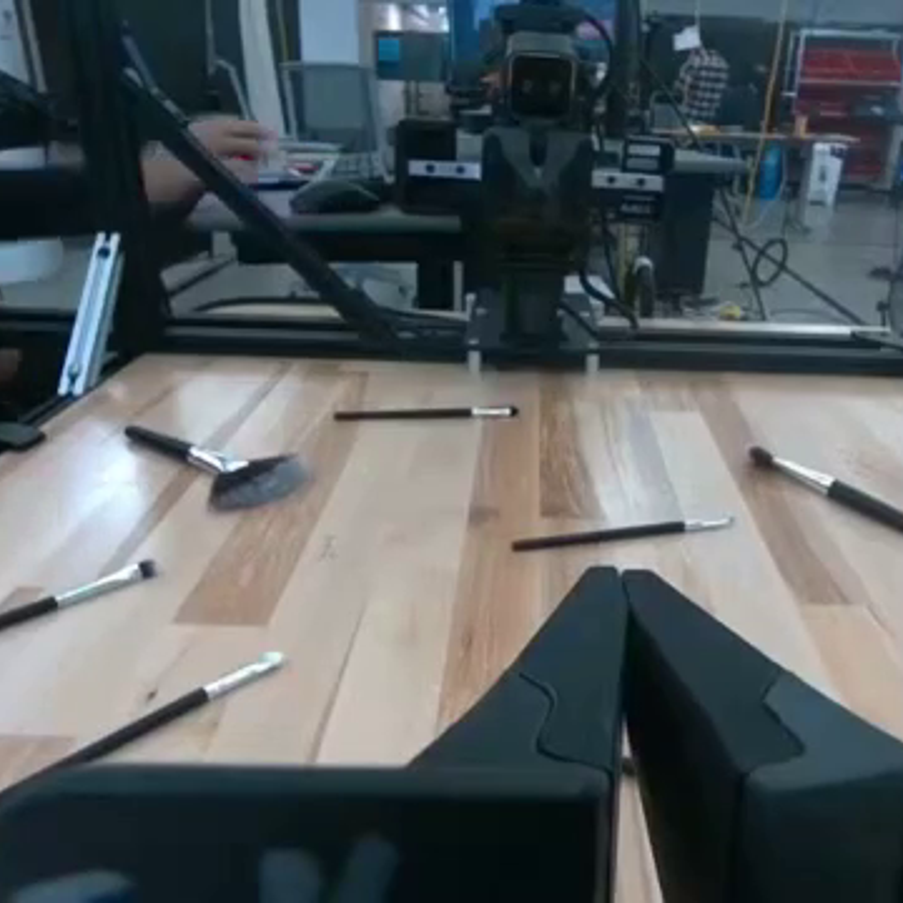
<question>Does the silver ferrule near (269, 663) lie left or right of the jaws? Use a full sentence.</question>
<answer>Measured against the claw, the silver ferrule near (269, 663) lies left.</answer>
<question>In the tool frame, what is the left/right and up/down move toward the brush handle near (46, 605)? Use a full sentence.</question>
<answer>The alignment correction needed for the brush handle near (46, 605) in gripper coordinates is 9.9 inches left and 5.9 inches down.</answer>
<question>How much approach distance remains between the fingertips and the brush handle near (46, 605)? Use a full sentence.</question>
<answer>For the fingertips to be even with the brush handle near (46, 605), the arm must advance 9.7 inches.</answer>
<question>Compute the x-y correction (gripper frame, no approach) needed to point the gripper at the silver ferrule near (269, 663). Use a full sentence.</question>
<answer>The sideways and vertical offset from the gripper's axis to the silver ferrule near (269, 663) is 5.3 inches left and 6.3 inches down.</answer>
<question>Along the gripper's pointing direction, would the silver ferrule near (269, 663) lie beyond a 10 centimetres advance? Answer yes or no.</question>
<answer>Yes</answer>
